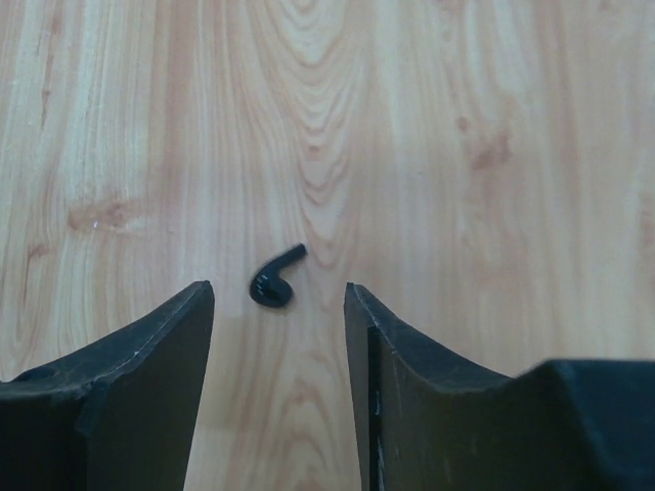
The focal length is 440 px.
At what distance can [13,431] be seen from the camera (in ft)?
0.155

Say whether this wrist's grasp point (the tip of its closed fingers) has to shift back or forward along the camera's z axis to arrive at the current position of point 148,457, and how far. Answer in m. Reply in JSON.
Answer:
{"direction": "back", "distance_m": 0.066}

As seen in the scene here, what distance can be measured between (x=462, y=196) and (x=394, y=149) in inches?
1.51

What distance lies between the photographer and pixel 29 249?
0.179m

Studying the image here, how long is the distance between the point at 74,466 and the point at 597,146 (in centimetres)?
24.8

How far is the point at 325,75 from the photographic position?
21.6 centimetres

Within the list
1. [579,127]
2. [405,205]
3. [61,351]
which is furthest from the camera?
[579,127]

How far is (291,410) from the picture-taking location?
178 millimetres

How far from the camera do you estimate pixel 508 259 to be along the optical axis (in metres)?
0.205

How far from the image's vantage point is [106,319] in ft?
0.581

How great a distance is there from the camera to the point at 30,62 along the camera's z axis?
0.650 feet

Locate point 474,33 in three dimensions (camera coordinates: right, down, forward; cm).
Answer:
(7.5, -11.0, 23.1)

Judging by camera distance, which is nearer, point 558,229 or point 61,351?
point 61,351

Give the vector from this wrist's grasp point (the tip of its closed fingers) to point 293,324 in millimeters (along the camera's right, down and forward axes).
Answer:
(3, 17, 38)

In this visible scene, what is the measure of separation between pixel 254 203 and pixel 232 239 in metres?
0.019

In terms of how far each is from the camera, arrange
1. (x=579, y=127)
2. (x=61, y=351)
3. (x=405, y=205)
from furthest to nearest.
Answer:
(x=579, y=127)
(x=405, y=205)
(x=61, y=351)

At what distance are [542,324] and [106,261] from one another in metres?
0.192

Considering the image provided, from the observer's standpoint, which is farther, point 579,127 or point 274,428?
point 579,127

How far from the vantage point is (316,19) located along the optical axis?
0.729ft

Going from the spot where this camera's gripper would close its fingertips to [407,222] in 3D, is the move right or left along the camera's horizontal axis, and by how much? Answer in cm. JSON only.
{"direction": "right", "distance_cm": 5.4}

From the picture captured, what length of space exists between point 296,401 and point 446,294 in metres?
0.080

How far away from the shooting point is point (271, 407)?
0.583 feet

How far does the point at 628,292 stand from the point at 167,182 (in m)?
0.214

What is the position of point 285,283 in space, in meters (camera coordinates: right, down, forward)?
(-0.019, 0.017, 0.189)

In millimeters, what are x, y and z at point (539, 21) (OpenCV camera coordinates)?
(111, -117, 237)

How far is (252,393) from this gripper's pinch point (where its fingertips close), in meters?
0.054
